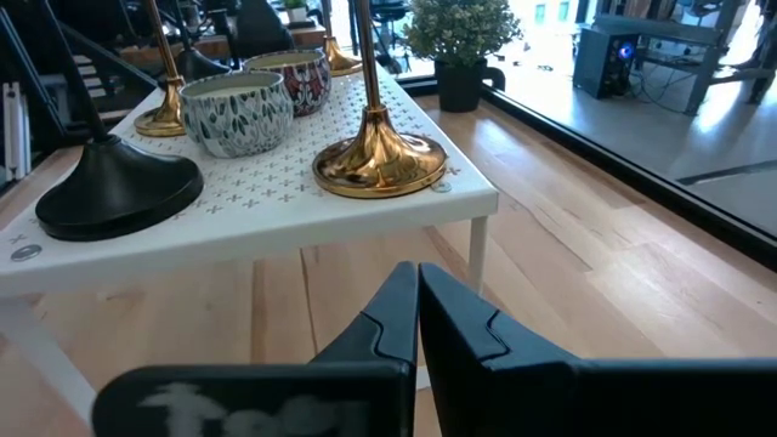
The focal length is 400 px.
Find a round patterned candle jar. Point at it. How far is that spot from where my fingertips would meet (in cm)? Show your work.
Where the fingertips would meet: pixel (426, 289), depth: about 10.9 cm
Round patterned candle jar: pixel (236, 105), depth: about 19.5 cm
Forward = object depth - fingertip depth = 19.5 - 10.9 = 8.6 cm
Right of the fingertips: about -8.5 cm
Down from the fingertips: about -7.6 cm
Straight-line distance = sqrt(forward^2 + right^2 + down^2) = sqrt(8.6^2 + (-8.5)^2 + (-7.6)^2) = 14.3 cm
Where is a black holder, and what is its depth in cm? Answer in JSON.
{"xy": [128, 187], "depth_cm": 16.3}
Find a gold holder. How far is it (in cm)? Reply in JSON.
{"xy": [158, 123], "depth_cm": 25.9}
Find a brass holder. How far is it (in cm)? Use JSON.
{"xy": [381, 164], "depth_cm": 17.5}
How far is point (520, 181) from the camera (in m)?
0.46
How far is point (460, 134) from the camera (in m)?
0.59
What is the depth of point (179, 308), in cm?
31.6
